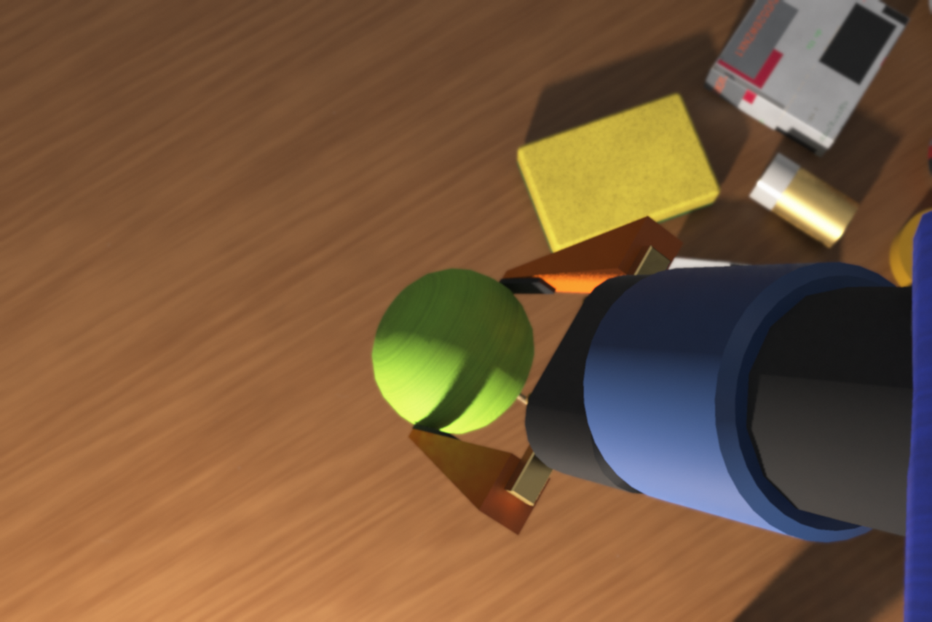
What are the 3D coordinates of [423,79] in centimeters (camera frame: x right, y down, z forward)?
(-2.9, -15.6, 86.1)

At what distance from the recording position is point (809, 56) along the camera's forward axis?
2.719 feet

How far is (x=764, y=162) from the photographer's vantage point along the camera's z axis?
2.776 feet

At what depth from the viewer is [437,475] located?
804mm

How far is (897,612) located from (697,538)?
12.8 cm

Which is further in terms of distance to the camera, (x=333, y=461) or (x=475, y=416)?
(x=333, y=461)

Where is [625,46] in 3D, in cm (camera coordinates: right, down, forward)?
(10.7, -17.8, 86.5)

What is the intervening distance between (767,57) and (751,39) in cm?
1.6

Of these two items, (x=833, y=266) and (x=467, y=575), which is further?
(x=467, y=575)

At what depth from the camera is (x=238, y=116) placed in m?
0.857

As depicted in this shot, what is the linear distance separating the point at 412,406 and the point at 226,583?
37.9 cm

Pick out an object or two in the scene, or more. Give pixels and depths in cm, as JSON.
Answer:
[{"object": "box", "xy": [805, 64], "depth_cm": 82.7}]

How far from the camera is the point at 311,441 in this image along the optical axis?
809 mm

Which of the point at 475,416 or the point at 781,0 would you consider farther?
the point at 781,0

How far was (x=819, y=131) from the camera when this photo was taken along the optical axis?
818 millimetres

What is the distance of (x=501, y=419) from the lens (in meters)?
0.811

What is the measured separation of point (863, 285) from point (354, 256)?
576 mm

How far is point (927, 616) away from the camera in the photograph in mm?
205
